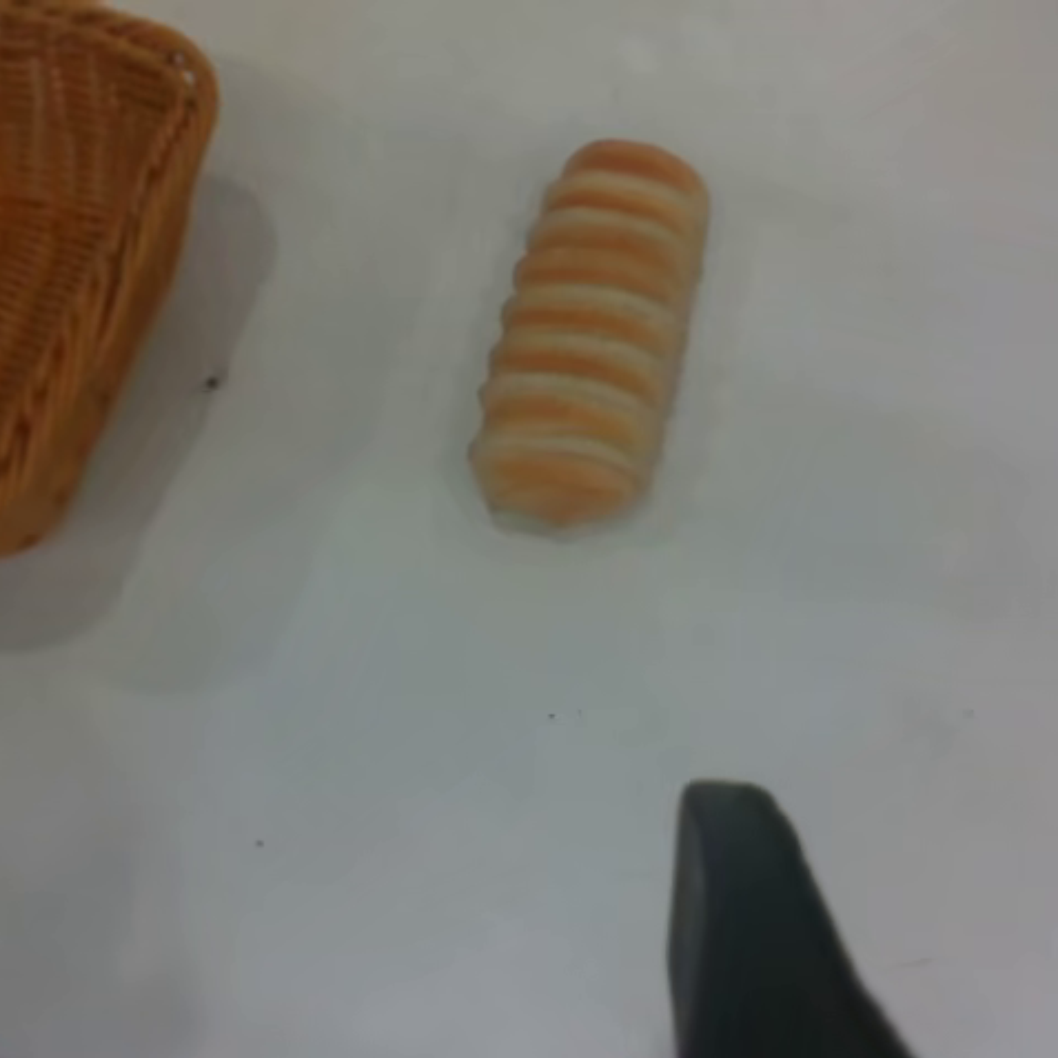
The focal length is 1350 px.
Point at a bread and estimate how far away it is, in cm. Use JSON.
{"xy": [593, 333], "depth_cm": 45.1}
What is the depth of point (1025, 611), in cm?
44.2
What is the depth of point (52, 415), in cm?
42.0
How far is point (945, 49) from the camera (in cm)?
52.8
